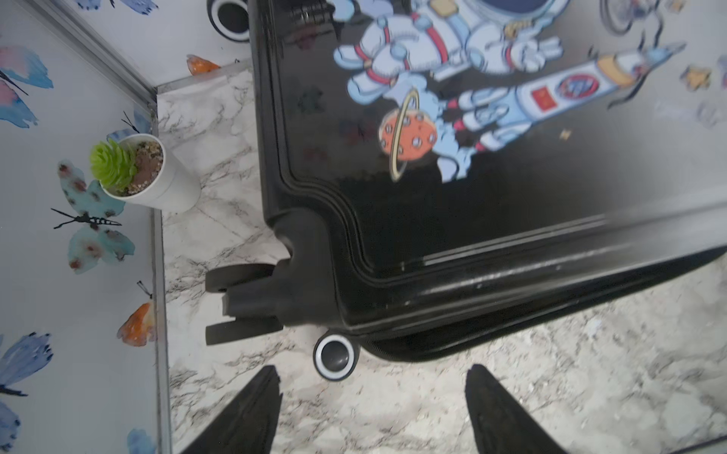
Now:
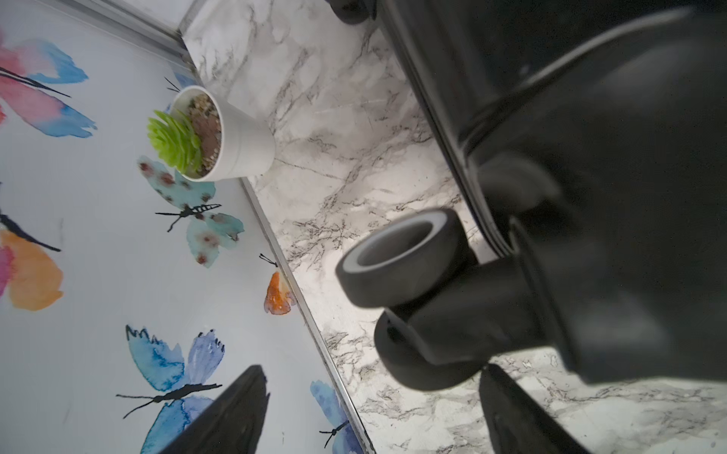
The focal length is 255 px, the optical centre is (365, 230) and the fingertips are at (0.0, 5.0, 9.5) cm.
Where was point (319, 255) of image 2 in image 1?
[199, 293]
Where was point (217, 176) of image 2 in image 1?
[135, 200]
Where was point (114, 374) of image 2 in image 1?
out of view
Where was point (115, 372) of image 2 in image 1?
out of view
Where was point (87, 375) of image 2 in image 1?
out of view
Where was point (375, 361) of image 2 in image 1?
[214, 404]
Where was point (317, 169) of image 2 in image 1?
[227, 225]
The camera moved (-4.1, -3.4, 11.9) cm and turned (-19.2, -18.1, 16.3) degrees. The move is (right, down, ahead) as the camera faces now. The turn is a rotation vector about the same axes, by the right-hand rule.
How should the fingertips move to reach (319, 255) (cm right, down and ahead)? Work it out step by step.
Same point in image 1: (199, 293)
Lens distortion: small, but non-square pixels can throw off triangulation
Estimated depth ≈ 33.7 cm
Right of the camera ≈ -6.2 cm
Down from the camera ≈ 3.1 cm
Offset = (right, down, depth) - fingertips = (-6.2, 3.1, 33.7) - (0.0, 5.0, 9.5) = (-6.2, -1.9, 24.2) cm
Is that point where the fingertips would close? no
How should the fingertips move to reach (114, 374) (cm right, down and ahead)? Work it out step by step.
Same point in image 1: out of view, so can't triangulate
Estimated depth ≈ 22.5 cm
Right of the camera ≈ -22.3 cm
Down from the camera ≈ 11.9 cm
Offset = (right, down, depth) - fingertips = (-22.3, 11.9, 22.5) - (0.0, 5.0, 9.5) = (-22.3, 6.9, 13.0) cm
Is that point where the fingertips would close? no
